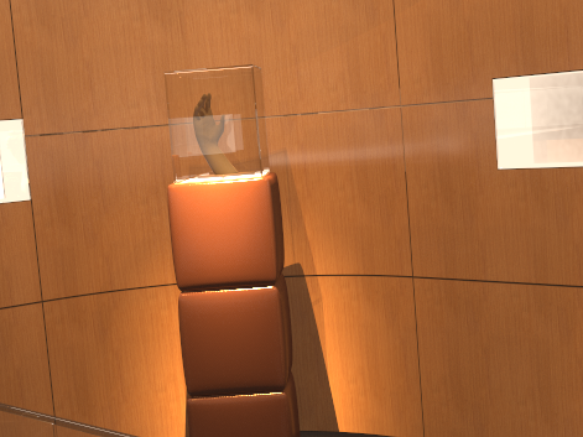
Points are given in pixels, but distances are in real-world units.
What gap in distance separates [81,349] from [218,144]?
57.8 inches

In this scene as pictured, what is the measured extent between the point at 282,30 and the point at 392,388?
1.89 m

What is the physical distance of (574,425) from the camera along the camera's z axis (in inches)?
188

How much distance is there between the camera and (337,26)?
5456 mm

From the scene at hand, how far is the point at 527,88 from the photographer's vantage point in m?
4.76

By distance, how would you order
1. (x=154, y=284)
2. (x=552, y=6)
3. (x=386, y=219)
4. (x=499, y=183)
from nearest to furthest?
(x=552, y=6) < (x=499, y=183) < (x=386, y=219) < (x=154, y=284)

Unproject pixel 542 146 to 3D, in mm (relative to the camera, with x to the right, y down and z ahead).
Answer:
(1090, -311, 4741)

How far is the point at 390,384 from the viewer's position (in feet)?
18.1

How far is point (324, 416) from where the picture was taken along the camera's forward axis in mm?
5748

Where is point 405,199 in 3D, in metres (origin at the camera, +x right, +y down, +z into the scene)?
(0.55, -0.09, 5.33)

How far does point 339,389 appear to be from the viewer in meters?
5.69

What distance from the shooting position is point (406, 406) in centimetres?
548

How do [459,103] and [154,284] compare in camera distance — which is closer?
[459,103]

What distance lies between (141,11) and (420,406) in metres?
2.45

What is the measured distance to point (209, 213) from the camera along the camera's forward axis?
193 inches

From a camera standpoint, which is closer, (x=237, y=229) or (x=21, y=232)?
(x=237, y=229)

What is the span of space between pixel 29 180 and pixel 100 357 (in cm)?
99

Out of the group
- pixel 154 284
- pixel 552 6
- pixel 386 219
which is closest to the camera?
pixel 552 6

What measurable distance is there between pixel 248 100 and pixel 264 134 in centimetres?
30

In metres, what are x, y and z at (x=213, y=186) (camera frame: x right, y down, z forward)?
(-0.35, -0.14, 4.90)

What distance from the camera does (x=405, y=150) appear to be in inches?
208

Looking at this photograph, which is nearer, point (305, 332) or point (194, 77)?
point (194, 77)

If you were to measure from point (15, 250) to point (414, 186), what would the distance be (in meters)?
1.99
